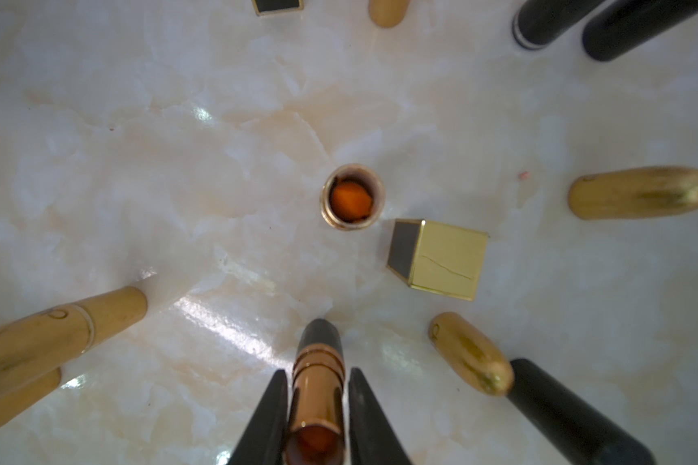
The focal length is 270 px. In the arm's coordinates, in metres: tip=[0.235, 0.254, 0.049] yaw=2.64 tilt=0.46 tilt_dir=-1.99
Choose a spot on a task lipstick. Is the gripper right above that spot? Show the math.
Task lipstick: at (316, 412)
Spot straight below the gripper: (318, 388)
Gap right in the picture ≈ 0.000 m
Gap up in the picture ≈ 0.007 m, ignoring height (the point only appears below the landing spot because of the viewpoint)
Picture right, in the arm's axes = (cos(yaw), sin(yaw)) = (cos(2.64), sin(2.64)) = (-0.877, 0.481)
Picture up, in the arm's axes = (-sin(yaw), cos(yaw)) = (-0.481, -0.877)
Move = gap right × picture right + gap up × picture up = 0.000 × (-0.877, 0.481) + 0.007 × (-0.481, -0.877) = (-0.003, -0.006) m
Target = tip + move = (0.235, 0.254) + (-0.003, -0.006) = (0.232, 0.248) m
Length of the move = √((-0.003)² + (-0.006)²) = 0.007 m
Lined up (within 0.02 m)? 0.007 < 0.02, so yes
